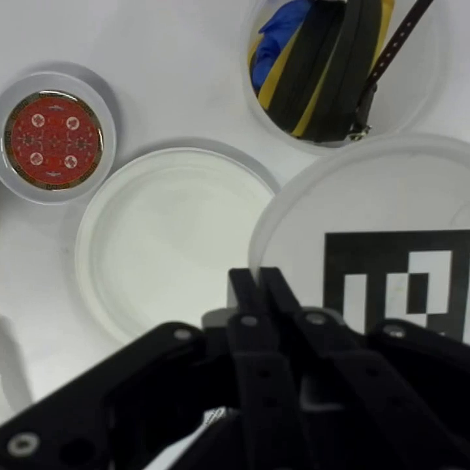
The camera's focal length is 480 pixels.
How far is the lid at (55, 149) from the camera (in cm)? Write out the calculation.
True span ≈ 8.6 cm
Edges: (21, 80), (79, 196)
Apparent span = √((79 − 21)² + (196 − 80)²) = 130 px
Distance from the camera = focal length × true span ÷ apparent span = 480 × 8.6 ÷ 130 = 31.8 cm
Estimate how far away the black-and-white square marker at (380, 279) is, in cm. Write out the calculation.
True span ≈ 5.5 cm
Edges: (325, 276), (468, 285)
Apparent span = √((468 − 325)² + (285 − 276)²) = 143 px
Distance from the camera = focal length × true span ÷ apparent span = 480 × 5.5 ÷ 143 = 18.5 cm
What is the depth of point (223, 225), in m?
0.34
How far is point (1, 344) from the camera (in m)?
0.35
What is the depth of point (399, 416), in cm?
8.4
